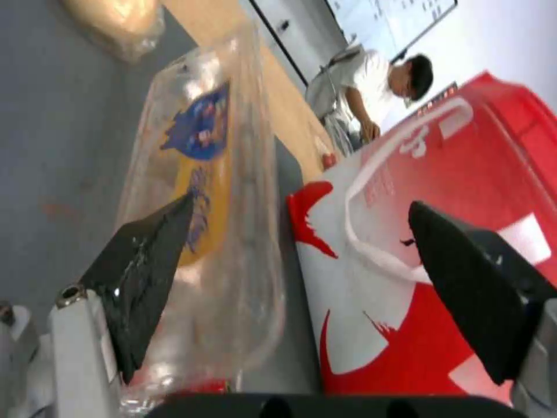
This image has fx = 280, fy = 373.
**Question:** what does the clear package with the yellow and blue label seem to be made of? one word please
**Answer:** plastic

**Question:** The spot at (305, 60) — depth? Use centimetres.
**Answer:** 322

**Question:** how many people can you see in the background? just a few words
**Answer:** just one person

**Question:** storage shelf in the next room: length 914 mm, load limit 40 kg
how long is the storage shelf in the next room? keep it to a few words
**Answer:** 914 mm

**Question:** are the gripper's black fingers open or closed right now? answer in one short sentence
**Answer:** the fingers are open, with a wide gap between them.

